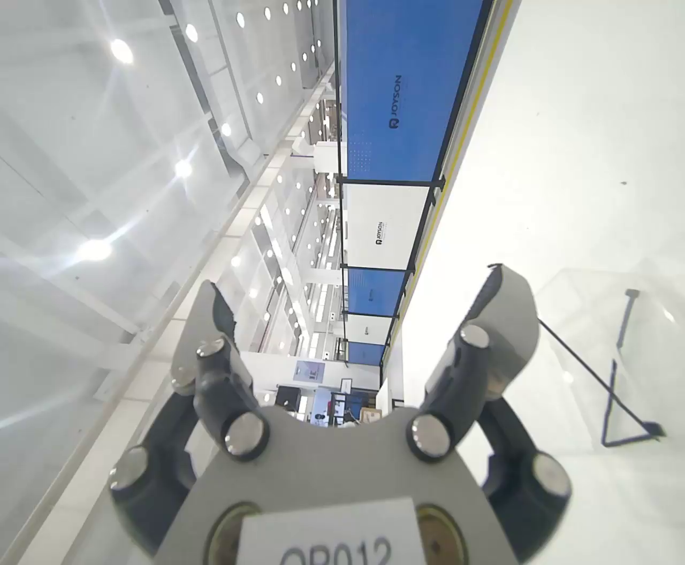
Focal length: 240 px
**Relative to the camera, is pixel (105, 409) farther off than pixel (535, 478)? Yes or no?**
Yes.

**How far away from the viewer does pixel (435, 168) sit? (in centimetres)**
181 cm.

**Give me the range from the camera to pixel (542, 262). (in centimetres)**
23 cm.

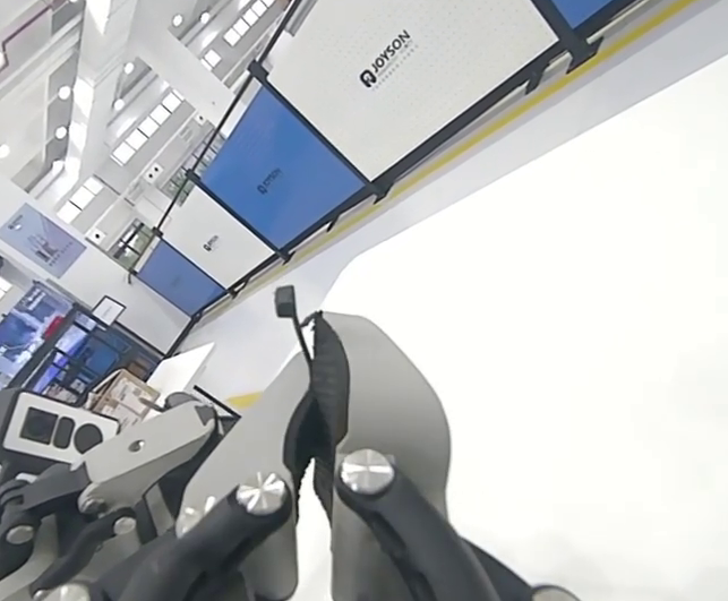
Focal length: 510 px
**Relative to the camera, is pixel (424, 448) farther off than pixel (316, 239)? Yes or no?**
No.

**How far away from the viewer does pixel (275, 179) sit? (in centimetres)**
341 cm.

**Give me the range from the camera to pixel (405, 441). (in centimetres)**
10 cm.

